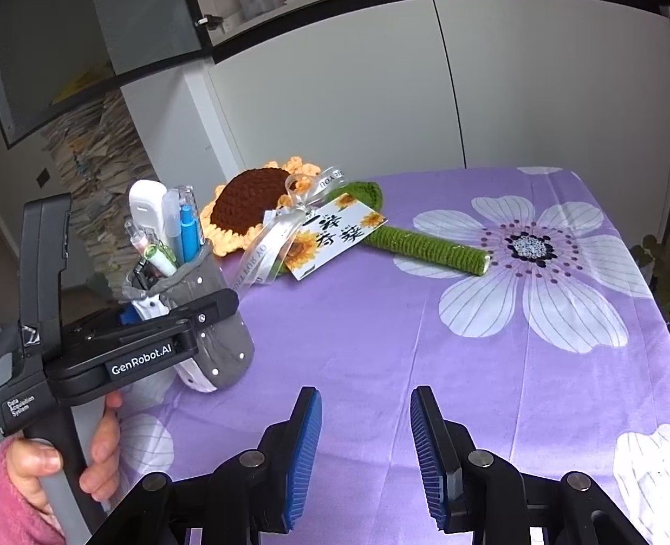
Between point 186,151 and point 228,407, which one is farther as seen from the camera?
point 186,151

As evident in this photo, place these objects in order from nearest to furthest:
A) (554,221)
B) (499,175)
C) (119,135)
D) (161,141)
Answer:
(554,221) < (499,175) < (161,141) < (119,135)

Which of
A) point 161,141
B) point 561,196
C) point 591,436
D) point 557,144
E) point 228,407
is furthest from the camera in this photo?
point 161,141

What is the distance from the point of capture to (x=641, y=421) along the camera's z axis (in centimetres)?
12.2

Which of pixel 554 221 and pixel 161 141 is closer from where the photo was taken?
pixel 554 221

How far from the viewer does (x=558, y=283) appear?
23.6cm

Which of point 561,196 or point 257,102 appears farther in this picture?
point 257,102

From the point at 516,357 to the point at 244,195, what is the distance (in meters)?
0.364

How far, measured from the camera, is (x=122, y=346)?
0.134 m

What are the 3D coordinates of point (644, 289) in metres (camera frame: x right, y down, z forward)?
(0.260, 0.005, 0.193)

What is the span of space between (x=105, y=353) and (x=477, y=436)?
0.662ft

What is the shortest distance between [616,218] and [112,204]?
1.628 metres

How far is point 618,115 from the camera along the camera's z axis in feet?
1.461

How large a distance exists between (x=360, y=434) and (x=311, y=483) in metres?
0.044

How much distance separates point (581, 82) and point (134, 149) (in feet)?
3.941

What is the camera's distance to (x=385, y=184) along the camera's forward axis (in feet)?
1.585

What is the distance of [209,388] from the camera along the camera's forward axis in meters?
0.226

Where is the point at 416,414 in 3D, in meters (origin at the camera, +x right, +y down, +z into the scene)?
(0.027, 0.047, 0.102)

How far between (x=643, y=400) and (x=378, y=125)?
0.662 meters

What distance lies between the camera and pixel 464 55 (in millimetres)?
507

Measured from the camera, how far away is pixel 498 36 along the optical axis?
18.04 inches

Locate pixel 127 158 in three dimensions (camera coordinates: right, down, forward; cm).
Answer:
(-69.9, -39.9, 92.1)

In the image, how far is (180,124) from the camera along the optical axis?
701 mm
